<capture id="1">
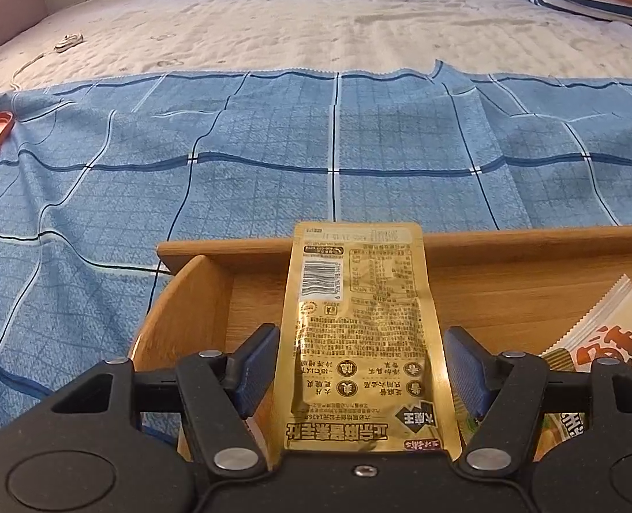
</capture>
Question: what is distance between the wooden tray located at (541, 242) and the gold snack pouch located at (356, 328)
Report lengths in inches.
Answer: 5.7

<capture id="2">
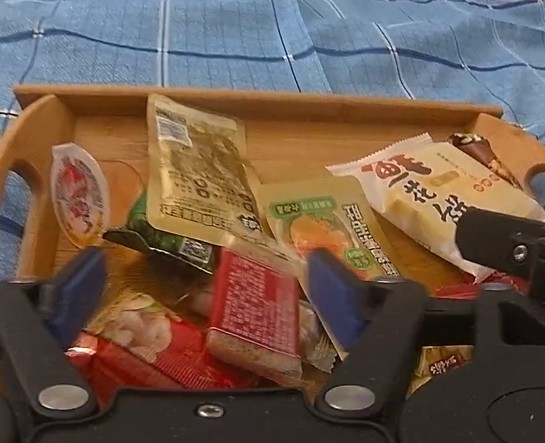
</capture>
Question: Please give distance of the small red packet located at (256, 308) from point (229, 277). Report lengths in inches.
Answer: 0.7

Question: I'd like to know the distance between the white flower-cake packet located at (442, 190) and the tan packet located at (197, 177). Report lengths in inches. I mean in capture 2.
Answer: 5.3

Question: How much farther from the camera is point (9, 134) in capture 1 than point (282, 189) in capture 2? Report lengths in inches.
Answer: 6.0

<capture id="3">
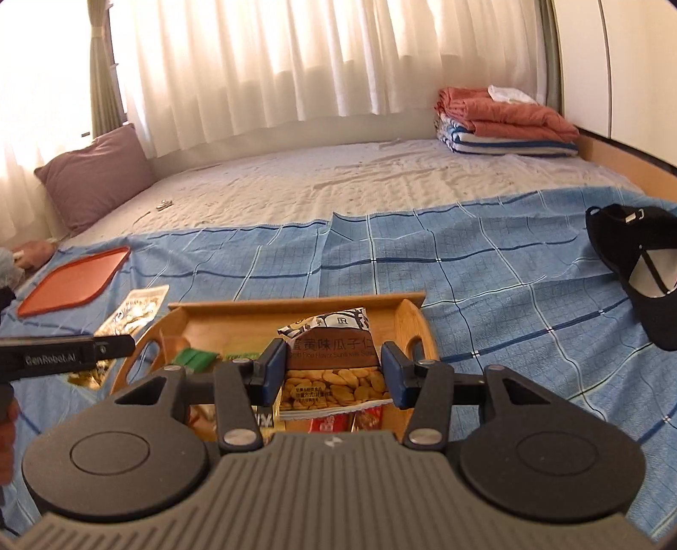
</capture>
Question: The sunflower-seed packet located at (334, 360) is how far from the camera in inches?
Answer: 5.5

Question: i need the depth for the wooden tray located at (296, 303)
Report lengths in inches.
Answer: 16.6

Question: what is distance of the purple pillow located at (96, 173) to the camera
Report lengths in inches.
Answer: 43.9

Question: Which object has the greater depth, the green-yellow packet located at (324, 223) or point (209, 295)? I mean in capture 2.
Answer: green-yellow packet located at (324, 223)

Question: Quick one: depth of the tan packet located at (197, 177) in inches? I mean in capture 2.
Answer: 9.5

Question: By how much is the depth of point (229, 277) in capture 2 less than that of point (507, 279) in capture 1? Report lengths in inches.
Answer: 1.4

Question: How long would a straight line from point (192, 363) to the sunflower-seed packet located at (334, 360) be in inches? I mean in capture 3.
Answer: 10.2

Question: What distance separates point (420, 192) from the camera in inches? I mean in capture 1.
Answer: 11.8

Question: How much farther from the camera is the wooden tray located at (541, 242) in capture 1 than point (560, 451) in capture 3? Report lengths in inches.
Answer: 7.4

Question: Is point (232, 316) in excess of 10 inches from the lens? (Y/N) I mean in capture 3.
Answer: Y.

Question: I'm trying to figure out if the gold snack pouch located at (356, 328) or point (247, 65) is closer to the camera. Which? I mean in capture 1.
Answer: gold snack pouch located at (356, 328)

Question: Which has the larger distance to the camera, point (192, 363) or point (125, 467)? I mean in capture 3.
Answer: point (192, 363)

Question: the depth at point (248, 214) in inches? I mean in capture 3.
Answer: 32.0

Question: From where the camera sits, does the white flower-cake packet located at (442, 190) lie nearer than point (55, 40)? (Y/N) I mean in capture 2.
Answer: Y.

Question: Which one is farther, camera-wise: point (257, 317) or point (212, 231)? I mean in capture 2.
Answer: point (212, 231)

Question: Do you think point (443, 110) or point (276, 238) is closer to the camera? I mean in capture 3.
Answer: point (276, 238)

